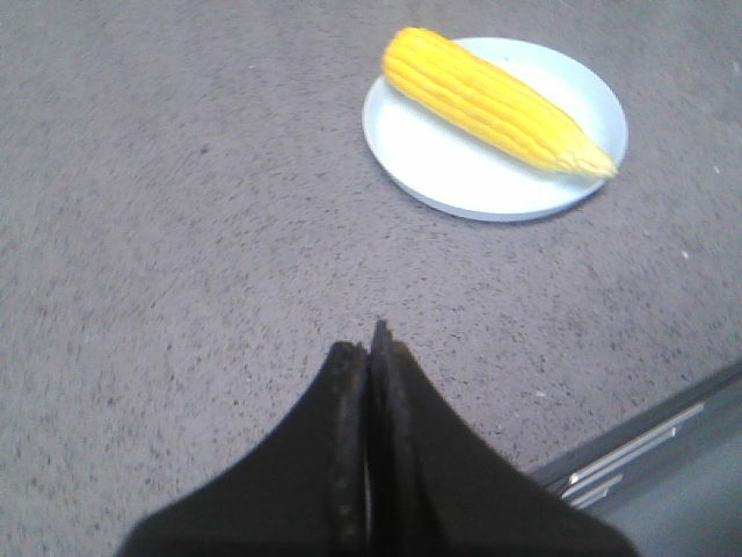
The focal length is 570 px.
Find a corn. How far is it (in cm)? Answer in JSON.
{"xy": [472, 93], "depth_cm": 38.1}
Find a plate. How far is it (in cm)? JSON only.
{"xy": [438, 163], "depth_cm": 39.9}
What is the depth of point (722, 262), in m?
0.35
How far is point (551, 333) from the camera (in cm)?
32.5
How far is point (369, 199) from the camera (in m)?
0.39
